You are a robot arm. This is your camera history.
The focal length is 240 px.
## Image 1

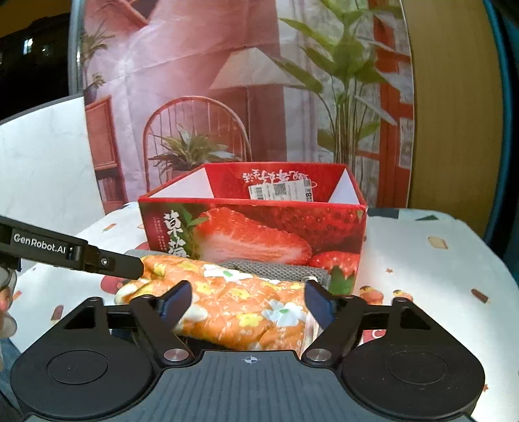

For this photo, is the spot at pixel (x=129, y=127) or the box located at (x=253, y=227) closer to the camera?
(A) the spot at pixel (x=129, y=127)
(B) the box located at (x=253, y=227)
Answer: (B)
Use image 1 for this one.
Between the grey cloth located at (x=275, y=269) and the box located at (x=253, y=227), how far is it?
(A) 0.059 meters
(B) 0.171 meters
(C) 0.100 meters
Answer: (A)
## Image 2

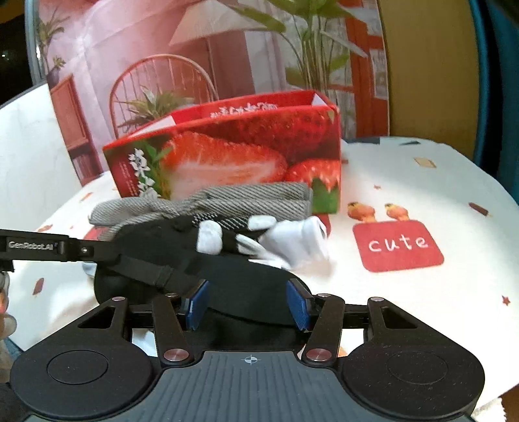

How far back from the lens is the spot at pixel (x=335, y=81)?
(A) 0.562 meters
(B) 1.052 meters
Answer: (A)
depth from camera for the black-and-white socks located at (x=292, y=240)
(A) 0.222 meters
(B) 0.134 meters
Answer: (A)
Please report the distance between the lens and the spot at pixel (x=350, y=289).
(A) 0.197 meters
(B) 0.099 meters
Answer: (A)
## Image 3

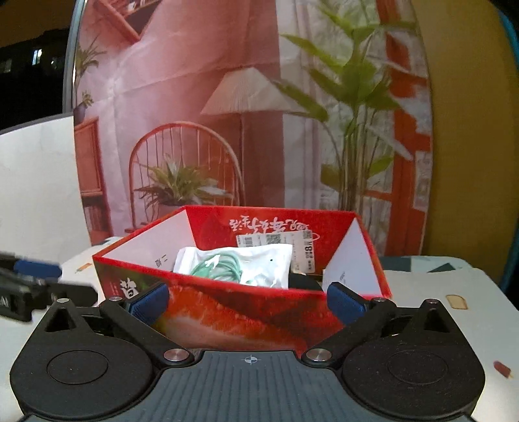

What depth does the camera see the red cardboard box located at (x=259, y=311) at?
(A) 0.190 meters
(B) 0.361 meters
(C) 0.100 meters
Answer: (A)
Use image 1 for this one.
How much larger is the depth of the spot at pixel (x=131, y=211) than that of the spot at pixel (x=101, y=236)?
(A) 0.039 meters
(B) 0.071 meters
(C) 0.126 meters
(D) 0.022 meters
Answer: (C)
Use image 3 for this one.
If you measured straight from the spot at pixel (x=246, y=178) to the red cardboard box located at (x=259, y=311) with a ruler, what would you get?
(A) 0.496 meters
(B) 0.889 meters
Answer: (A)
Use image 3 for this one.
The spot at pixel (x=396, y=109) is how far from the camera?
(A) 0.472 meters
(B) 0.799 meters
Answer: (A)
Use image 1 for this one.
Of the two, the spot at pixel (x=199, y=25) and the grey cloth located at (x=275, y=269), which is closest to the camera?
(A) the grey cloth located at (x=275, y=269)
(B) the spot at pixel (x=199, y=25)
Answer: (A)
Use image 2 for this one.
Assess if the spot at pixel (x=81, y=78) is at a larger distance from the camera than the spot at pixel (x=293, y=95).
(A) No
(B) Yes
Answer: (B)
